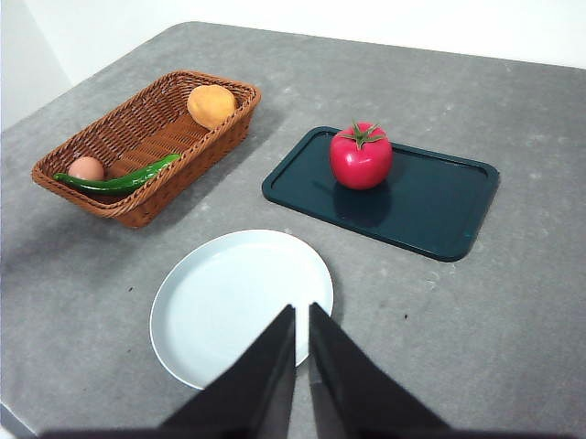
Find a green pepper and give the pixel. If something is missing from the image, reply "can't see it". (120, 186)
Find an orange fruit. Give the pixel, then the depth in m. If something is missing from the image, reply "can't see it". (212, 104), 0.585 m
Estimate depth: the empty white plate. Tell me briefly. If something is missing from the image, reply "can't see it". The depth is 0.427 m.
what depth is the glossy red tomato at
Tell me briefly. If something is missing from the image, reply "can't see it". Maybe 0.466 m.
